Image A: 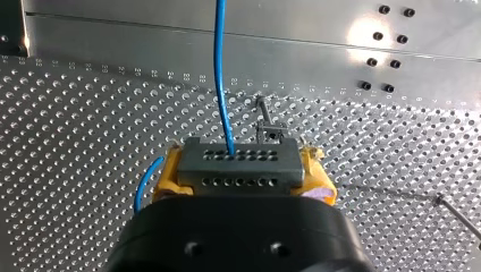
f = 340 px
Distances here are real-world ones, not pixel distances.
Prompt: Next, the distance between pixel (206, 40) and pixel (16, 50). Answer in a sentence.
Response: Taking depth into account, pixel (206, 40) and pixel (16, 50) are 22.5 cm apart.

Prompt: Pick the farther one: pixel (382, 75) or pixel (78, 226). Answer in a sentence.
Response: Depth comparison of pixel (382, 75) and pixel (78, 226): the farther is pixel (78, 226).

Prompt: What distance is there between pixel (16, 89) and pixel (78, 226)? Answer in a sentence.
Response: The distance separating pixel (16, 89) and pixel (78, 226) is roughly 20.9 cm.

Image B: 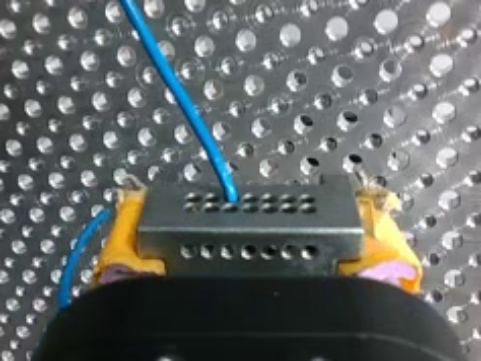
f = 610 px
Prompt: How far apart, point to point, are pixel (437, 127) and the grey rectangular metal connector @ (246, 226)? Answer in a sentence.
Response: Measured in 3D, the distance from pixel (437, 127) to the grey rectangular metal connector @ (246, 226) is 19.3 cm.

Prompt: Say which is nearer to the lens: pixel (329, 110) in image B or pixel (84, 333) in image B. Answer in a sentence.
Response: Pixel (329, 110) in image B and pixel (84, 333) in image B differ in depth, and the closer of them is pixel (84, 333) in image B.

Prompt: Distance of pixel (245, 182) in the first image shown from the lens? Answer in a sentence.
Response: The distance between the lens and pixel (245, 182) in the first image shown is 12.3 cm.

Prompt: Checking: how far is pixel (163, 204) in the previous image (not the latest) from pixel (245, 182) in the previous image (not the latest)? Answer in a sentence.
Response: The segment joining pixel (163, 204) in the previous image (not the latest) and pixel (245, 182) in the previous image (not the latest) has a length of 4.1 cm.

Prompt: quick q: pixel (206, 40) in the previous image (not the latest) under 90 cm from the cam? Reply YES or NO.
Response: YES

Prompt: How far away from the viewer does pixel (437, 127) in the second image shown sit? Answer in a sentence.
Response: The distance from the camera to pixel (437, 127) in the second image shown comes out to 28.1 cm.

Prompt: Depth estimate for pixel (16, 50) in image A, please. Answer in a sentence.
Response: The image puts pixel (16, 50) in image A at a depth of 40.7 cm.

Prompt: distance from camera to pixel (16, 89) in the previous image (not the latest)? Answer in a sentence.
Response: Along the camera's viewing axis, pixel (16, 89) in the previous image (not the latest) is 43.0 cm out.

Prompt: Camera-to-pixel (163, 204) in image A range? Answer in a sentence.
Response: Measured from the camera, pixel (163, 204) in image A is 8.8 cm away.

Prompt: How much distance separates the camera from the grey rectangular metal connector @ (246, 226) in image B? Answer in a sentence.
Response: The depth of the grey rectangular metal connector @ (246, 226) in image B is 11.3 cm.

